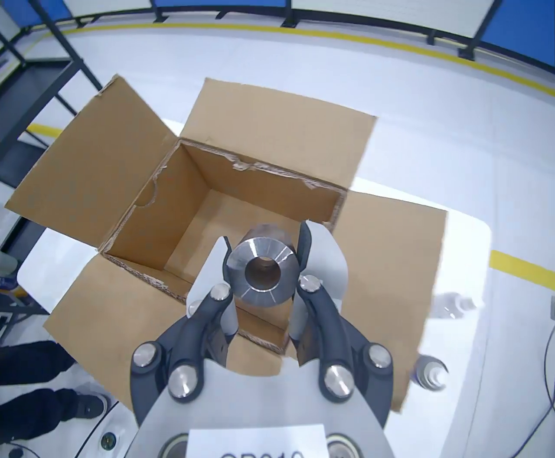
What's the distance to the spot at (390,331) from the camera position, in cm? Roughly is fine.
around 21 centimetres

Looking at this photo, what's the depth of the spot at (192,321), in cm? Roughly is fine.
around 8 centimetres

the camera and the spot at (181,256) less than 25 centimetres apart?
no

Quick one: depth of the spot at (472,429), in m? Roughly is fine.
around 0.69 metres

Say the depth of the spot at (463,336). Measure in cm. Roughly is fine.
around 34 centimetres

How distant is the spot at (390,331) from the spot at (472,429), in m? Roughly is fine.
around 1.05 metres

